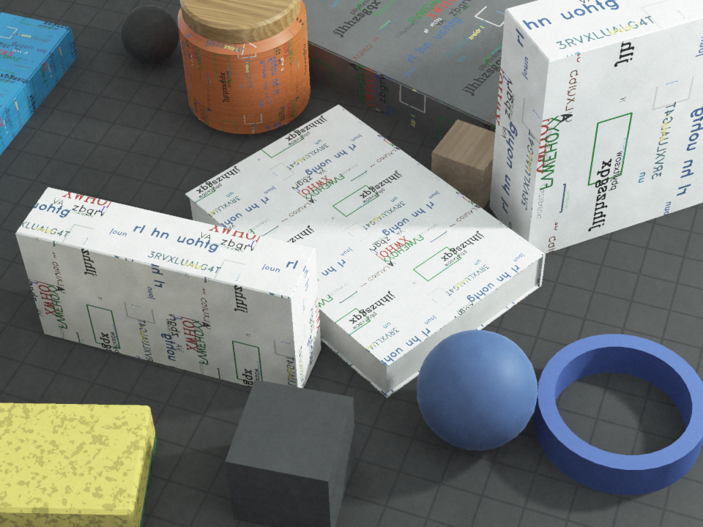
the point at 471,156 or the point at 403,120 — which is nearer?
the point at 471,156

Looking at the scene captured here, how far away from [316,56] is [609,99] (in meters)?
0.260

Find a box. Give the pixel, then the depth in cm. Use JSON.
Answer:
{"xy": [173, 289], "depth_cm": 74.1}

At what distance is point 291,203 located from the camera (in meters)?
0.848

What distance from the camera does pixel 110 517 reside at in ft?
2.282

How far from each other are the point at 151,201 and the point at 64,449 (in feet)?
0.743

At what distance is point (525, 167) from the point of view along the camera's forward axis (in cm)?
80.8

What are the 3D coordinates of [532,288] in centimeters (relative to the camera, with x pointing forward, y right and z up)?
(83.3, 11.3, -1.6)

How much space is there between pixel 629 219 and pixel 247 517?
12.70 inches

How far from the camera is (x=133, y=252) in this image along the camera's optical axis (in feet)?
2.424

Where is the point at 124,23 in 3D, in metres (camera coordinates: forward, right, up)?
(0.974, -0.166, 0.176)

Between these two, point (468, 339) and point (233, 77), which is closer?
point (468, 339)

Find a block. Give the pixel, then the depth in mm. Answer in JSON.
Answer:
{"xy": [291, 457], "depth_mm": 685}

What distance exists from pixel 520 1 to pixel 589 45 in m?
0.253

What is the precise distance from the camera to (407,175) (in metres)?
0.864

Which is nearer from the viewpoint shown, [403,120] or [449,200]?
[449,200]

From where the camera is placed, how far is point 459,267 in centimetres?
80.8

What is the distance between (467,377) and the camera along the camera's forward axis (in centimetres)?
70.8

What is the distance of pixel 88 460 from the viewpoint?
714mm
